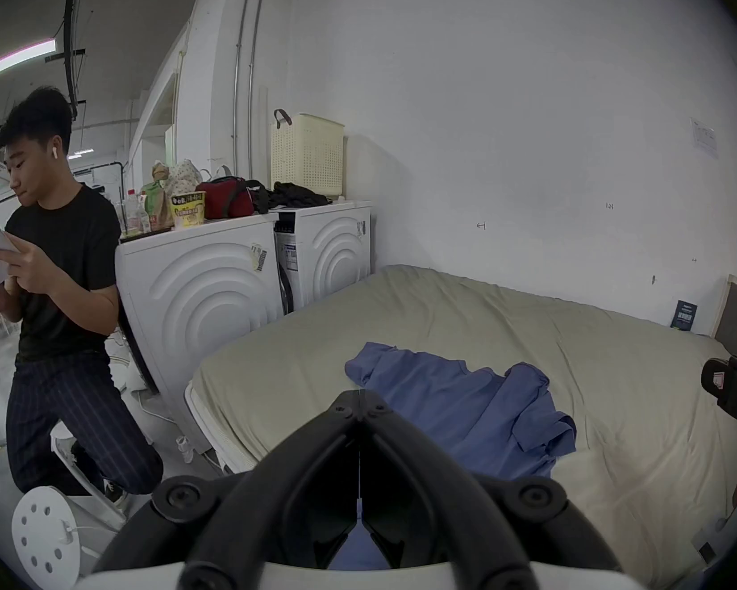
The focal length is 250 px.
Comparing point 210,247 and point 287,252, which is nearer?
point 210,247

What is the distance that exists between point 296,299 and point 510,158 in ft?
3.93

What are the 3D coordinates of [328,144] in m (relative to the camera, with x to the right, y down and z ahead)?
(-0.219, -0.849, 1.259)

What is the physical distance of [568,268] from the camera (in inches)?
38.30

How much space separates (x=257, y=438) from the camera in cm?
40.3

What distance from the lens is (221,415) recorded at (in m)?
0.46

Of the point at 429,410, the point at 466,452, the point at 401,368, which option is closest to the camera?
the point at 466,452

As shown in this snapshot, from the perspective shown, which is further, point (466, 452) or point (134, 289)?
point (134, 289)

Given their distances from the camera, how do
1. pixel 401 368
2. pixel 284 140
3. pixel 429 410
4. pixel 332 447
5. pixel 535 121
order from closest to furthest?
pixel 332 447 < pixel 429 410 < pixel 401 368 < pixel 535 121 < pixel 284 140

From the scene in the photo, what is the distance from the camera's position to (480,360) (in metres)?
0.61

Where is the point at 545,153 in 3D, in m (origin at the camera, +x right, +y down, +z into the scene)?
(0.833, -0.637, 0.868)

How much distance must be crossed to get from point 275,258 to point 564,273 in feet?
4.27

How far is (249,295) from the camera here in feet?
2.71

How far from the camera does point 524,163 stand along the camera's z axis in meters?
0.94

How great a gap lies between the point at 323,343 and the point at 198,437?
26.43 inches

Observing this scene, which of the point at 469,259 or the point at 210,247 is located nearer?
the point at 210,247

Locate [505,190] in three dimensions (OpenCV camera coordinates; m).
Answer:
(0.668, -0.492, 1.045)

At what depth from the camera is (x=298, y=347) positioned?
0.67 meters

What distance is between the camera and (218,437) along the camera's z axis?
432 millimetres

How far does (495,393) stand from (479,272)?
35.07 inches

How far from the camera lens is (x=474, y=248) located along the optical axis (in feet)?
4.04

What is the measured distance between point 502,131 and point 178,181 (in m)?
1.44

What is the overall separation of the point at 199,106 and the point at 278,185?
1.09 metres
